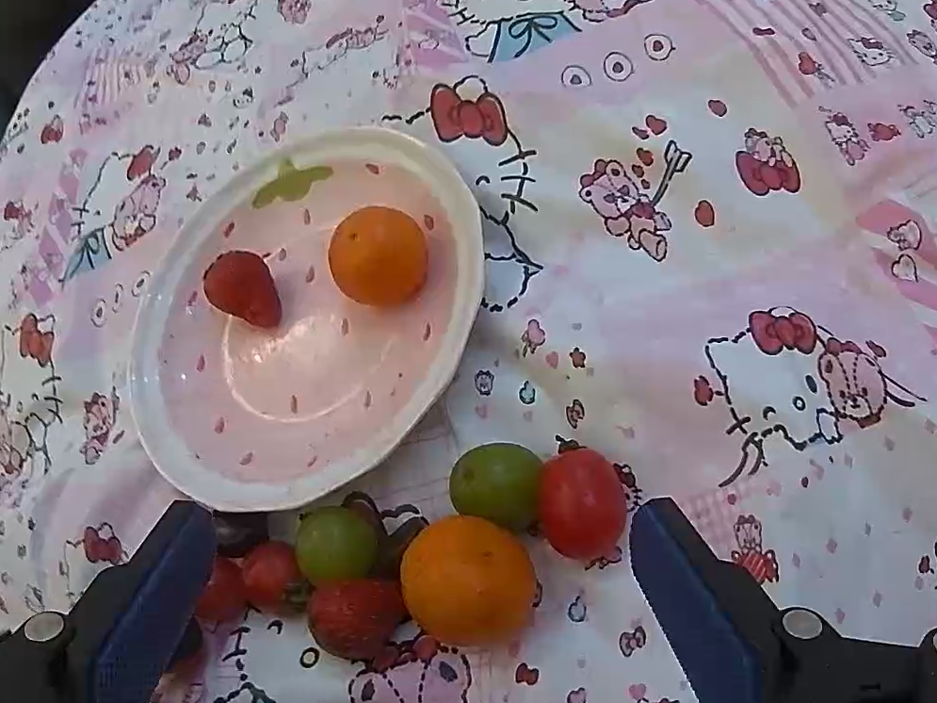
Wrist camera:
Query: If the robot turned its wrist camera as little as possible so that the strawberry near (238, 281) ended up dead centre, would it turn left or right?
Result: left
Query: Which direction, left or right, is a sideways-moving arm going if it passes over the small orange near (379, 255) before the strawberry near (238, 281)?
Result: left
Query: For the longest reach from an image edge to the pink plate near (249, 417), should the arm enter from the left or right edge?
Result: right
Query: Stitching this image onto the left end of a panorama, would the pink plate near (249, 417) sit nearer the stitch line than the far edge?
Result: no
